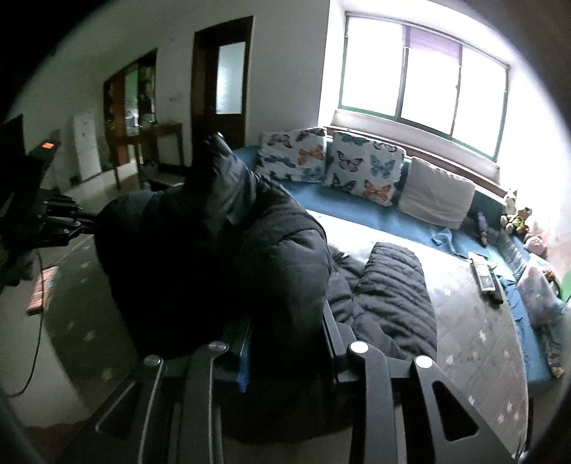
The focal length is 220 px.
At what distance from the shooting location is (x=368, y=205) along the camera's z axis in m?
1.356

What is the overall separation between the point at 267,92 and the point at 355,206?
1218 millimetres

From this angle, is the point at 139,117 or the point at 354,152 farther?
the point at 139,117

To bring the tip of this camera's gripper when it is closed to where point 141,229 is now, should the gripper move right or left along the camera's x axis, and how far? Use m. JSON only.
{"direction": "left", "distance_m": 0.144}

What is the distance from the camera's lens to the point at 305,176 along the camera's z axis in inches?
63.15

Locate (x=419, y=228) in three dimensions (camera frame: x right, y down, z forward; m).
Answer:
(0.816, -0.092, 1.167)

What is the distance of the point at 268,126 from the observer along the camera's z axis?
5.545 ft

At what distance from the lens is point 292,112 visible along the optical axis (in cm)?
156.2

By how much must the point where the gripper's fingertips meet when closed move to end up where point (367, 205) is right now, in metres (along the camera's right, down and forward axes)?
(0.531, -0.289, 1.237)

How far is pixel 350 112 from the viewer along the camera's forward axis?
69.84 inches

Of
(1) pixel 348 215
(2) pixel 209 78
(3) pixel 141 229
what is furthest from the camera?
(2) pixel 209 78

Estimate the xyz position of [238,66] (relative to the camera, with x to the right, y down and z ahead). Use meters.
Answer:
(-0.495, -1.771, 1.608)

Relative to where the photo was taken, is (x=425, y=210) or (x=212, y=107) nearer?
(x=425, y=210)

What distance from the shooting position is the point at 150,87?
74.85 inches

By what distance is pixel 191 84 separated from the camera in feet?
5.485

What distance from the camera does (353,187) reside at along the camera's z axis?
148.4cm

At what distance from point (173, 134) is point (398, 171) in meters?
2.402

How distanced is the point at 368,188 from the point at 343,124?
875 mm

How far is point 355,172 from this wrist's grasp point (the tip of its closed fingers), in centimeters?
150.7

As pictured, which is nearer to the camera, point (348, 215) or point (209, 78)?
point (348, 215)

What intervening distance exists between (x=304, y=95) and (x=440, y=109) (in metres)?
1.339

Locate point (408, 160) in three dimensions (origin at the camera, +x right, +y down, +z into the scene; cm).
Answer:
(86.8, -59.2, 131.4)

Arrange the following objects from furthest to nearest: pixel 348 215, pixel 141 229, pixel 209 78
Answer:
pixel 209 78 > pixel 348 215 > pixel 141 229

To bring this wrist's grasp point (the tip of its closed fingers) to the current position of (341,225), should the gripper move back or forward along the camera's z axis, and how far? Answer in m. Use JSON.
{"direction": "forward", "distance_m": 0.373}

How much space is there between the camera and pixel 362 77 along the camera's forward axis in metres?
1.608

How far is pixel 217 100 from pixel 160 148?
3.323 feet

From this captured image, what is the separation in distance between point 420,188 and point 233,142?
1.791 meters
